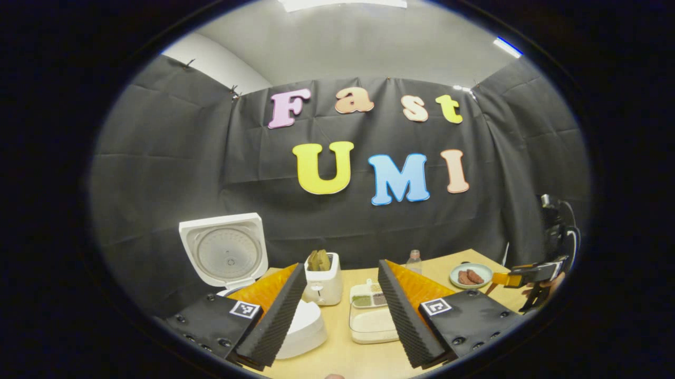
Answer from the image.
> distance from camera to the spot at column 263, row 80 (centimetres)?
Estimated at 187.4 centimetres.
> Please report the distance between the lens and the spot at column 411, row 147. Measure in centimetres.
Depth: 91.1 centimetres.
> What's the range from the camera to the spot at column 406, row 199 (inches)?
The camera is 35.5 inches from the spot at column 406, row 199.
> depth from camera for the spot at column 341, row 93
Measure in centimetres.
94.4 centimetres, roughly.
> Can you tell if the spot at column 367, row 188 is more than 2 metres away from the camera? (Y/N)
N
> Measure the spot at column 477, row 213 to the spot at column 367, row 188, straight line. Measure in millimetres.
approx 797 millimetres
